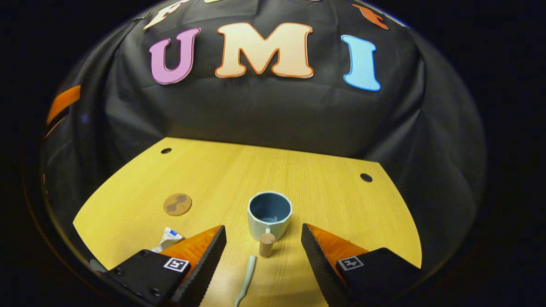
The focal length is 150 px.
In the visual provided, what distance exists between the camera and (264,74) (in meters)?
0.474

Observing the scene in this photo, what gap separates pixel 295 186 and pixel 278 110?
328 mm

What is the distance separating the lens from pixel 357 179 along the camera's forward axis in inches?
18.91

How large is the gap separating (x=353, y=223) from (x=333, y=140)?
410mm

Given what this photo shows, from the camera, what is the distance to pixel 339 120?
0.557 meters

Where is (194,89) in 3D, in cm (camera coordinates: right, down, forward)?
(-31.4, -30.6, 49.4)

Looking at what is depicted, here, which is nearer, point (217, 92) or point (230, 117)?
point (217, 92)

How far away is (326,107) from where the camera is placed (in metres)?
0.533

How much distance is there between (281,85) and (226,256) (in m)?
0.602

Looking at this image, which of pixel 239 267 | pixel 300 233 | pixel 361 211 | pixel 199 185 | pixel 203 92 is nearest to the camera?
pixel 239 267

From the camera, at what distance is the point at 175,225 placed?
0.261 meters

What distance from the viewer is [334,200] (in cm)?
38.3

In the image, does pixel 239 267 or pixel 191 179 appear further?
pixel 191 179

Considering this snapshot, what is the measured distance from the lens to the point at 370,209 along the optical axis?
345mm

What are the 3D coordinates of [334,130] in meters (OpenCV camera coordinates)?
(0.261, -0.113, 0.584)

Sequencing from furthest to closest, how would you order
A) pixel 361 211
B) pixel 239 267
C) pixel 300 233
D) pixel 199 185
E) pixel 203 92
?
pixel 203 92 → pixel 199 185 → pixel 361 211 → pixel 300 233 → pixel 239 267

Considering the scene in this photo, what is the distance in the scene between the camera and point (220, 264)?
20.0 cm

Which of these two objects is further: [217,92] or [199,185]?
[217,92]

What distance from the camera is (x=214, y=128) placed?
1.998ft

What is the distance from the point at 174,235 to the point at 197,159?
36.1cm

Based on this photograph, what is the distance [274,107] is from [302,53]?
276 mm

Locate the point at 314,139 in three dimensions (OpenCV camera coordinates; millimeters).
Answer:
(177, -68, 618)

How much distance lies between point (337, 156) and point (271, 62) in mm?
536
